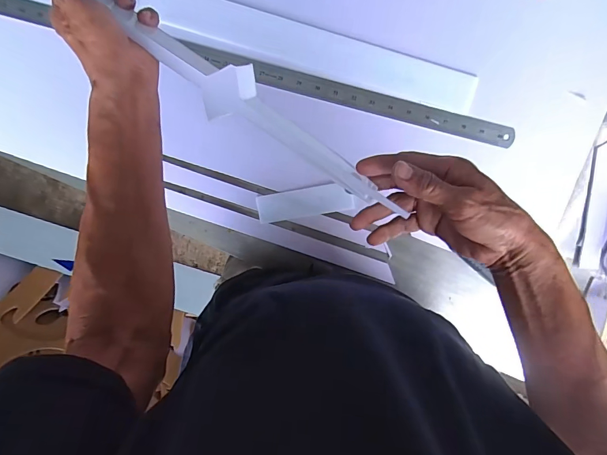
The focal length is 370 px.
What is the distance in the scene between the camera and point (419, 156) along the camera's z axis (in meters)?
0.335

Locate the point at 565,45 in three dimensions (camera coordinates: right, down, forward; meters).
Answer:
(0.339, -0.236, 0.480)

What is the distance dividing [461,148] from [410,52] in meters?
0.157

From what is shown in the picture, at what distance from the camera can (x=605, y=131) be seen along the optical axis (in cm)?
48.6

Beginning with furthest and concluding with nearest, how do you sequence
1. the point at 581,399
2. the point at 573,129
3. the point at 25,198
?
the point at 25,198
the point at 573,129
the point at 581,399

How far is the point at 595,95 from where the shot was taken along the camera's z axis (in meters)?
0.481

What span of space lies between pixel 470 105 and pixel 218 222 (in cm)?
38.0

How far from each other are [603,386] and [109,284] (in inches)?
15.70

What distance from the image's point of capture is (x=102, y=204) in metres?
0.309

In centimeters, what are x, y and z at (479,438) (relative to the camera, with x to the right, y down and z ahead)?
(11.4, 13.7, 23.9)

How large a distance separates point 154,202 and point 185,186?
18.8 centimetres

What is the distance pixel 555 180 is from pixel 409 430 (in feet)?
1.460

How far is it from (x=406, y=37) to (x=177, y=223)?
42.3cm

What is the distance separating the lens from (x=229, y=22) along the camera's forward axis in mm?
507

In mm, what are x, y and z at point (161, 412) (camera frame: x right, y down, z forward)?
(-106, 138, 277)

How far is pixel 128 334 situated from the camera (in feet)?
0.975

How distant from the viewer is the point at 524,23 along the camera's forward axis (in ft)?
1.573

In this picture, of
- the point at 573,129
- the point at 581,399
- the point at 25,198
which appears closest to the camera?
the point at 581,399

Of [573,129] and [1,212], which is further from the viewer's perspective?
[1,212]

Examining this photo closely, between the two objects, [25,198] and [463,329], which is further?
[25,198]

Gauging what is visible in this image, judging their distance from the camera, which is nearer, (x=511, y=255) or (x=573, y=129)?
(x=511, y=255)

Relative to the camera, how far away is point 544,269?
30.3 cm

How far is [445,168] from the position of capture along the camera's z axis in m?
0.323
